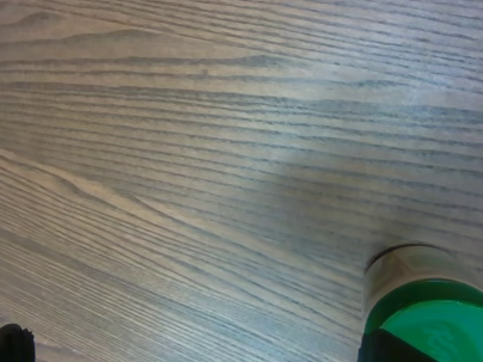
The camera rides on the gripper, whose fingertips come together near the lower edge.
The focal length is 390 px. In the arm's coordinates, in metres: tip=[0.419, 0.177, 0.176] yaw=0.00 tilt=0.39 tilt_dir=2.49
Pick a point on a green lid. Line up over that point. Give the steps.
Green lid: pixel (459, 327)
Going straight down, the gripper lands at: (290, 207)
Gap right in the image ≈ 0.083 m
Gap up in the image ≈ -0.030 m
Image right, in the arm's axes = (cos(yaw), sin(yaw)) = (cos(0.00), sin(0.00)) = (1.000, 0.000)
Image up, in the arm's axes = (-sin(yaw), cos(yaw)) = (0.000, 1.000)
Move = gap right * image right + gap up * image up = 0.083 * (1.000, 0.000) + (-0.030) * (0.000, 1.000) = (0.083, -0.030) m
Target = tip + move = (0.419, 0.177) + (0.083, -0.030) = (0.502, 0.147) m
Length of the move = sqrt(0.083^2 + (-0.030)^2) = 0.088 m
Lined up before moving (within 0.02 m)? 0.088 >= 0.02, so no
